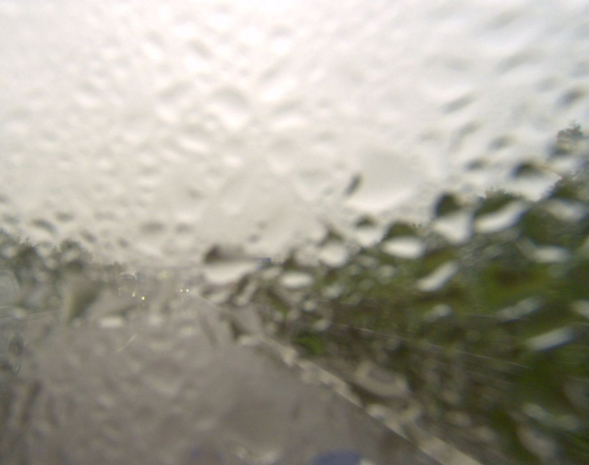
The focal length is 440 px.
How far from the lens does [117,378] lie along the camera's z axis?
716cm

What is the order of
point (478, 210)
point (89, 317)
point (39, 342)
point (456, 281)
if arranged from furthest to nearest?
point (478, 210) > point (89, 317) > point (39, 342) > point (456, 281)

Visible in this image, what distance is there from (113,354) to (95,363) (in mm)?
1218

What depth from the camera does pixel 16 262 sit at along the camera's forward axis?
143 feet

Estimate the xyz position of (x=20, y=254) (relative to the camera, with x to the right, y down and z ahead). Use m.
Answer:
(-33.22, 2.33, 47.46)

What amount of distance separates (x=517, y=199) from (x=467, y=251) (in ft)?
23.5

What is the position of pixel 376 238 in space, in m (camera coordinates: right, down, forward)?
(11.97, 1.49, 78.00)

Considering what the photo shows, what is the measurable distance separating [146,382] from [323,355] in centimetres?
416

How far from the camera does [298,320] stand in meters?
12.4

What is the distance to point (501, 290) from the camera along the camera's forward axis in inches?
294

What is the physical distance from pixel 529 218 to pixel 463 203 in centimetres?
1176

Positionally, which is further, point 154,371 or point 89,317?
point 89,317

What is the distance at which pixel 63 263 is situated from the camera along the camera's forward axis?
63676 mm

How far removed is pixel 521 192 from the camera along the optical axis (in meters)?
49.1

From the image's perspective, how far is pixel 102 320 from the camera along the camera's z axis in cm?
1539

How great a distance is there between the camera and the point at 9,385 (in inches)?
236

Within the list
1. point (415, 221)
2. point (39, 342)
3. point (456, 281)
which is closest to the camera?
point (456, 281)

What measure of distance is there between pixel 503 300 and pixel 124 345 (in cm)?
883

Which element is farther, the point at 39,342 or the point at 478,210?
the point at 478,210

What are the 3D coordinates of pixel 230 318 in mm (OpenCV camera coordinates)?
(-3184, 4114, 20713)

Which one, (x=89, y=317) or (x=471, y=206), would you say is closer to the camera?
(x=89, y=317)

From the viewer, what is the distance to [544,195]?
51.8 metres

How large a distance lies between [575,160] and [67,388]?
49.7 m
